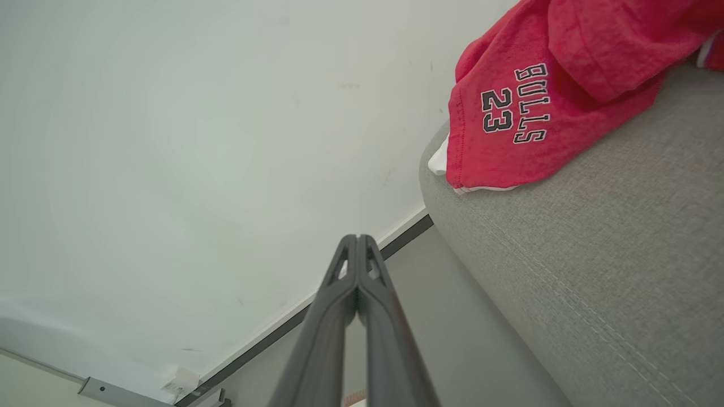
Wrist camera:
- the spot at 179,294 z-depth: 778 mm
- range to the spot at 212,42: 500 mm
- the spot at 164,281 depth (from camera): 748 mm
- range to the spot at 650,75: 150 mm
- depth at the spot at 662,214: 151 mm
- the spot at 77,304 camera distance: 738 mm
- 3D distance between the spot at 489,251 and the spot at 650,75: 170 mm
